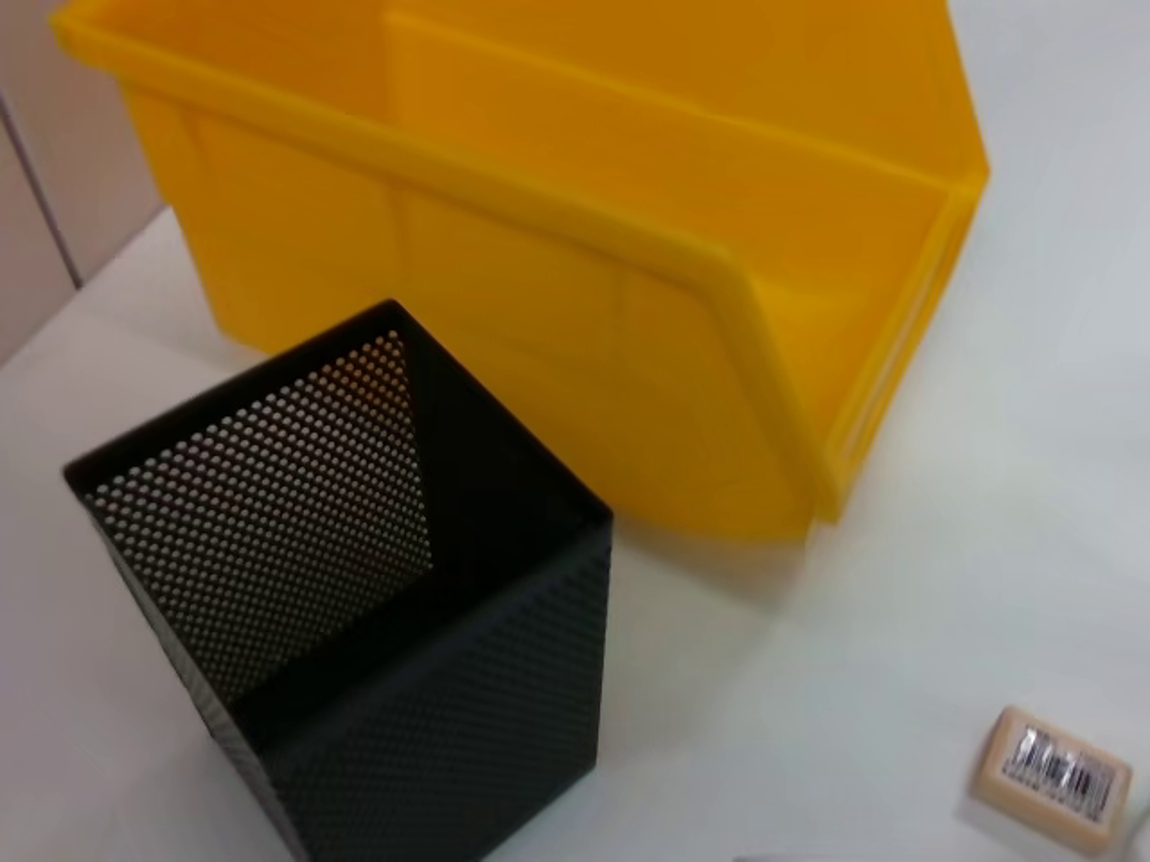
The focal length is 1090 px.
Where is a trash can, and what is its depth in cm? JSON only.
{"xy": [538, 234], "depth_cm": 24.8}
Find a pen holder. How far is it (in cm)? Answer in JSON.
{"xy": [358, 593], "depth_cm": 28.4}
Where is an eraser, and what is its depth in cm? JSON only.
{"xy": [1050, 776], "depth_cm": 26.4}
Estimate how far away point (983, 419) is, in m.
0.351
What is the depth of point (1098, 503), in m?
0.331
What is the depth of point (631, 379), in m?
0.272
